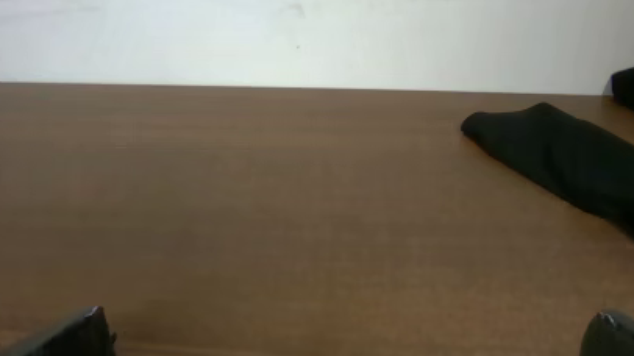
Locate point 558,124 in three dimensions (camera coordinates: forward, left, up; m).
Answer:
(0.508, -0.250, 0.056)

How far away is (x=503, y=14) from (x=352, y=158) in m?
0.26

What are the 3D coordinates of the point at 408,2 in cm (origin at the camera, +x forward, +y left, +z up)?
(56.8, -10.6, 20.2)

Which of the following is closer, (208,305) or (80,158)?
(208,305)

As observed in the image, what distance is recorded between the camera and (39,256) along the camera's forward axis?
0.38 metres

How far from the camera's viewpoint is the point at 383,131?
53.5 cm

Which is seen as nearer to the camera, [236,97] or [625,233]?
[625,233]

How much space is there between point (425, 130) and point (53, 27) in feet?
1.51

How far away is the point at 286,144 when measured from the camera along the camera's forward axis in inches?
20.34

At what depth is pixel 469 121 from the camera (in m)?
0.52

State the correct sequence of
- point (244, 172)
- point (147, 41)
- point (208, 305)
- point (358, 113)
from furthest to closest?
point (147, 41), point (358, 113), point (244, 172), point (208, 305)

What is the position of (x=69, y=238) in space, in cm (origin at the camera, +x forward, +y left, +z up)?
(40.1, 18.8, -4.5)

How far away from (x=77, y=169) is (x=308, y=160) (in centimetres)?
21.6

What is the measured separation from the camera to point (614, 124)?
1.781ft

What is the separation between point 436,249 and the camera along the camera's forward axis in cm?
37.6

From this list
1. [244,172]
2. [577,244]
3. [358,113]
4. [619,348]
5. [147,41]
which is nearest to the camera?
[619,348]

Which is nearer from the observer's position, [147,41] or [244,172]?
[244,172]

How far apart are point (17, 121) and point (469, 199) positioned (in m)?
0.49

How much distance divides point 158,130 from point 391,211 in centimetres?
27.4

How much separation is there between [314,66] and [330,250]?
308mm

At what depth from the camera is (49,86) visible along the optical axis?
657 millimetres

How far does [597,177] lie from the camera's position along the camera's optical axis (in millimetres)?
425

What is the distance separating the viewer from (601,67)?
23.20 inches
